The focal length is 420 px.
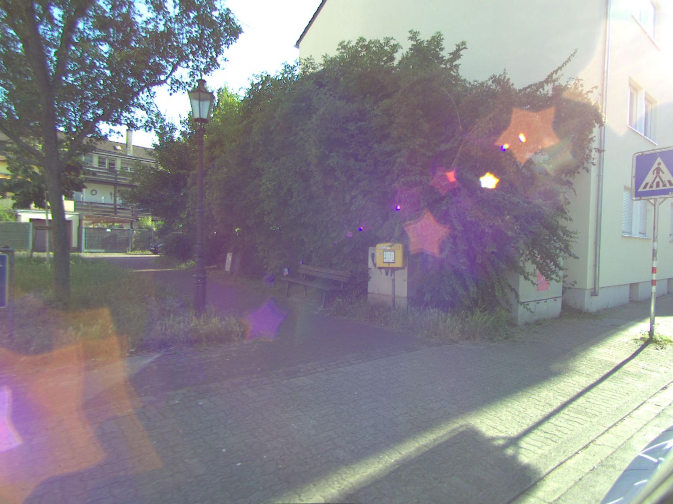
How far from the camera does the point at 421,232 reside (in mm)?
7179

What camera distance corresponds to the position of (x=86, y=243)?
2673 cm

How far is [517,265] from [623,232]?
5.60m

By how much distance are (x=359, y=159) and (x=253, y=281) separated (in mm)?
5701

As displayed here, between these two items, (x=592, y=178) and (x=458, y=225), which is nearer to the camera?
(x=458, y=225)

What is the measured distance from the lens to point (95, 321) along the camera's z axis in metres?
6.80

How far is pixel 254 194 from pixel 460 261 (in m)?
6.56

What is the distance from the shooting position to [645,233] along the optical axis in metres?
12.9

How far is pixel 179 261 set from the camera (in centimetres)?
1739

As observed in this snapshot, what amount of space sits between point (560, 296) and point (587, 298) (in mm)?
1212

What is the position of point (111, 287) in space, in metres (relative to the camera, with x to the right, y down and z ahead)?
(-5.01, 0.76, 9.08)

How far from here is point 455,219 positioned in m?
7.01

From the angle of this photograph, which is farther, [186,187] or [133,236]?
[133,236]

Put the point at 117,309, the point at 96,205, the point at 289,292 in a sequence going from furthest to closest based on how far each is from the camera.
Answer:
the point at 96,205 → the point at 289,292 → the point at 117,309

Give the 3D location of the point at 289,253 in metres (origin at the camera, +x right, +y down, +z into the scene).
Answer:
(-1.50, 0.05, 13.27)

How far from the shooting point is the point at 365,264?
981 cm

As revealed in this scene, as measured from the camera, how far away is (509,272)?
7966mm

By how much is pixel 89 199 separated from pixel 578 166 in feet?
120

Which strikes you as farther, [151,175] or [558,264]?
[151,175]

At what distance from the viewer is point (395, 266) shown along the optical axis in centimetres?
755

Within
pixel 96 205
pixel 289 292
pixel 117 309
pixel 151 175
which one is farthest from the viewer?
pixel 96 205

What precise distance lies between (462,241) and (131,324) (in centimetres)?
527

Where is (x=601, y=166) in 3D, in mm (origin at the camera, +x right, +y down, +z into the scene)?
(6045, -1897, 9826)
